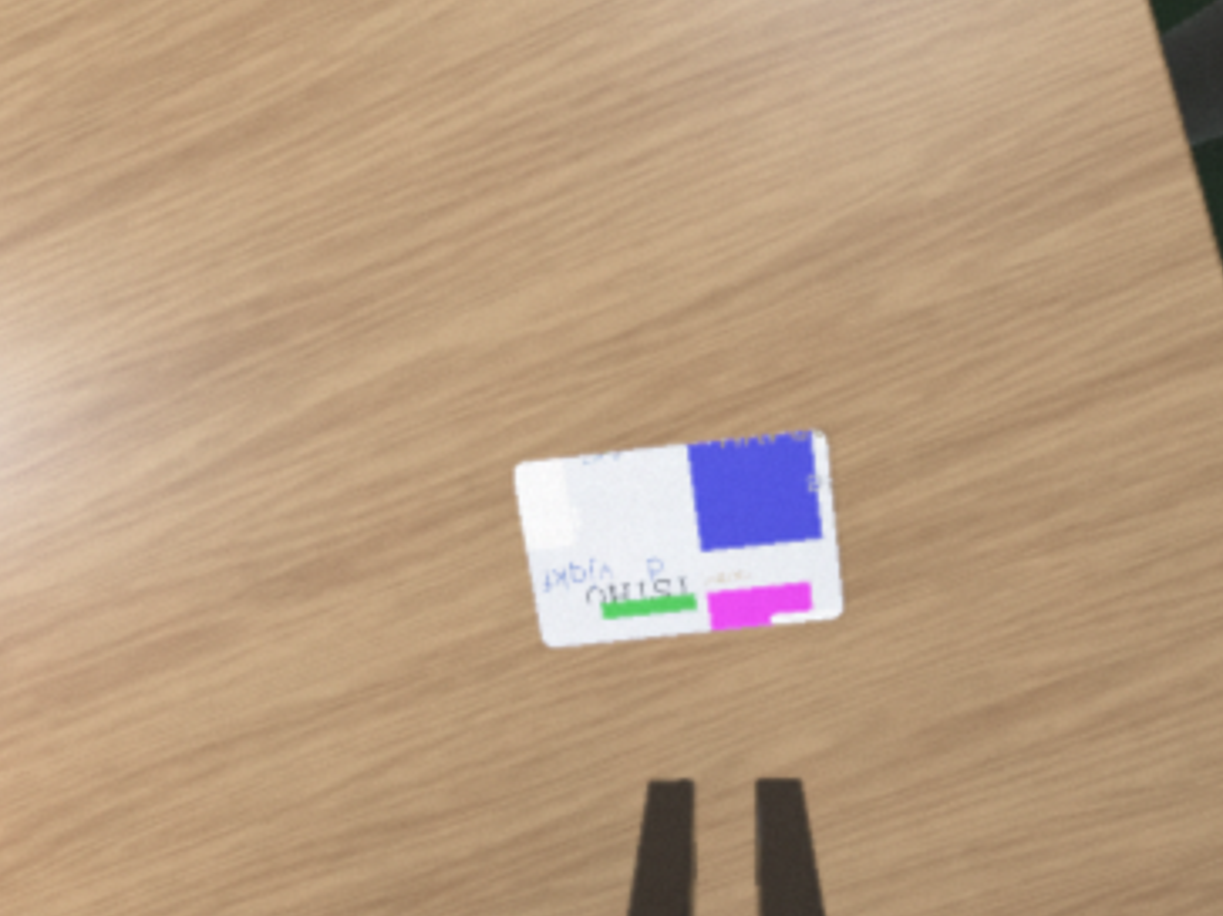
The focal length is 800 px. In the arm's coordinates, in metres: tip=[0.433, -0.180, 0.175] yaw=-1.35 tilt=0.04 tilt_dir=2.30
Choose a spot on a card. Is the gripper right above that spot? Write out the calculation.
Card: pixel (682, 537)
Where the gripper would land: (737, 543)
Error right in the image ≈ -0.016 m
Error up in the image ≈ 0.002 m
Image right, in the arm's axes = (cos(yaw), sin(yaw)) = (cos(-1.35), sin(-1.35)) = (0.219, -0.976)
Image up, in the arm's axes = (-sin(yaw), cos(yaw)) = (0.976, 0.219)
Move = error right · image right + error up · image up = -0.016 · (0.219, -0.976) + 0.002 · (0.976, 0.219) = (-0.002, 0.016) m
Goal = tip + move = (0.433, -0.180) + (-0.002, 0.016) = (0.431, -0.164) m
Distance to move = √((-0.002)² + 0.016²) = 0.016 m
Lined up (within 0.02 m)? 0.016 < 0.02, so yes
